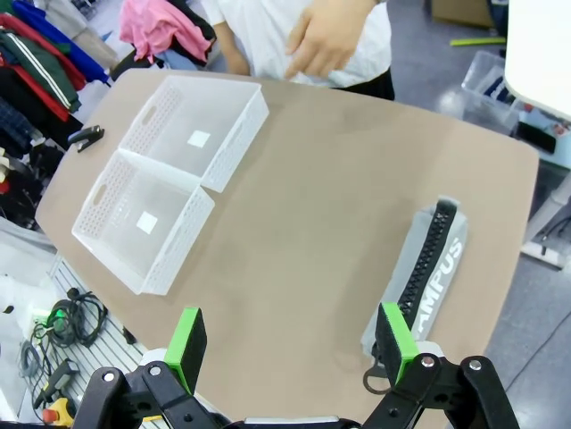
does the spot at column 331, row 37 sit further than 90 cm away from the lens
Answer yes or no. no
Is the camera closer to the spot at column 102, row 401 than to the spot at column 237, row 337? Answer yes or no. yes
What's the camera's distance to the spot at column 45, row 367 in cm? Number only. 75.5
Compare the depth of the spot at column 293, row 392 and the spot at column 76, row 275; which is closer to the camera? spot at column 293, row 392
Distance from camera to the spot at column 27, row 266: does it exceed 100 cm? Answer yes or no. yes
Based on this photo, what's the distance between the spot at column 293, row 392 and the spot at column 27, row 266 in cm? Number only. 206.4
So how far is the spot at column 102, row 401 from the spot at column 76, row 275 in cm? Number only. 98.4
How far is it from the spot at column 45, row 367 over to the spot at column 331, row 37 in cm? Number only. 115.6
